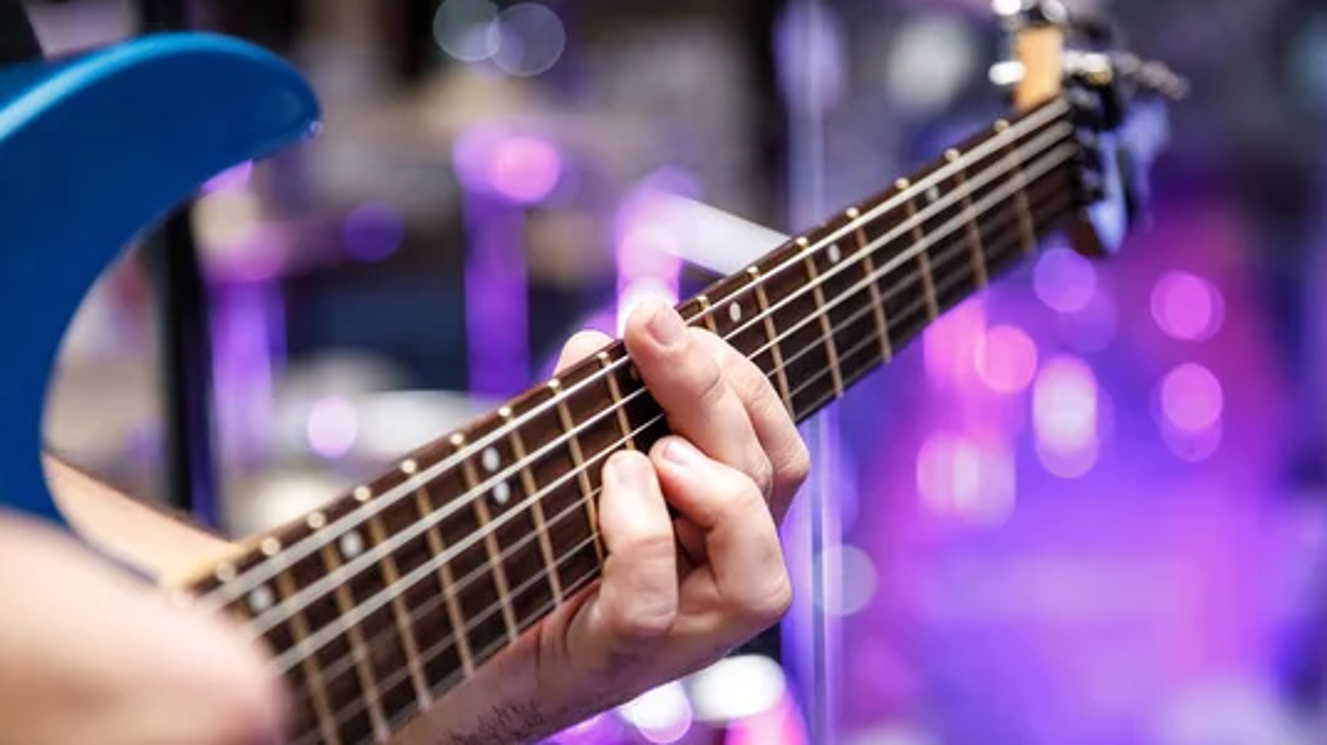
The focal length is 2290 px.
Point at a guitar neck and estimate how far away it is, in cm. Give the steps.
Position in the image: (550, 451)
Endpoints: (283, 667), (1070, 139)
Size in pixels = sqrt((1070 - 283)**2 + (667 - 139)**2) = 948 px
Real size ~ 36.7 cm
Depth = focal length * real size / size in pixels = 2290 * 36.7 / 948 = 88.7 cm
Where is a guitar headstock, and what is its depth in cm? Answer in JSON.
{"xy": [1097, 107], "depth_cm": 116.3}
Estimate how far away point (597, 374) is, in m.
0.93
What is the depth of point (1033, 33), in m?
1.15
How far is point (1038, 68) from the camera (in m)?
1.16
